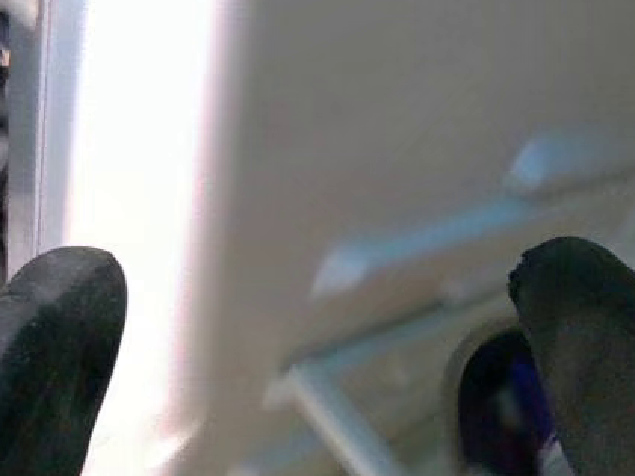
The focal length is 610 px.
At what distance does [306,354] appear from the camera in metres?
0.229

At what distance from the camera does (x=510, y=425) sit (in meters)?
0.192

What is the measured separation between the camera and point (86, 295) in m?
0.079

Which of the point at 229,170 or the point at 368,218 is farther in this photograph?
the point at 368,218

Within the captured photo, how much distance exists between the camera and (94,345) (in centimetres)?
8.1

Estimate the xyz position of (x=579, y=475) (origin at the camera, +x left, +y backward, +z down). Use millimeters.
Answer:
(-36, -86, 33)

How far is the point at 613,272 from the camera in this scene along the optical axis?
8.2 cm

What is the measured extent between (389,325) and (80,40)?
0.592 feet

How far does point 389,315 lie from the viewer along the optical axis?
0.246 metres

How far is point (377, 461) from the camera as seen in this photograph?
19.5cm

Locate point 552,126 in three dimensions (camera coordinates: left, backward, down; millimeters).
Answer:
(-86, -226, -41)

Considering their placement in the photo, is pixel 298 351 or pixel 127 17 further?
pixel 298 351

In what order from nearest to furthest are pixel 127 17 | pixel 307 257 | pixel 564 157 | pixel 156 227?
1. pixel 127 17
2. pixel 156 227
3. pixel 307 257
4. pixel 564 157

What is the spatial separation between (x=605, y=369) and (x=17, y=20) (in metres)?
0.107

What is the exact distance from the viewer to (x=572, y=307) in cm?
8.7

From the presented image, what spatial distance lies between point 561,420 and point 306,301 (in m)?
0.120

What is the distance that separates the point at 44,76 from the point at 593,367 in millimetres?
100

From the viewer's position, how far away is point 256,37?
0.120 meters

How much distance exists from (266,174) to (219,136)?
0.020 m

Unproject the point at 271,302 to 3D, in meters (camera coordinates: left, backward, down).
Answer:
(0.015, -0.190, 0.021)

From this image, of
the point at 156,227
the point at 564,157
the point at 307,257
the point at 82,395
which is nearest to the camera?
the point at 82,395

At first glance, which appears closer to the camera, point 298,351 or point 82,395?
point 82,395
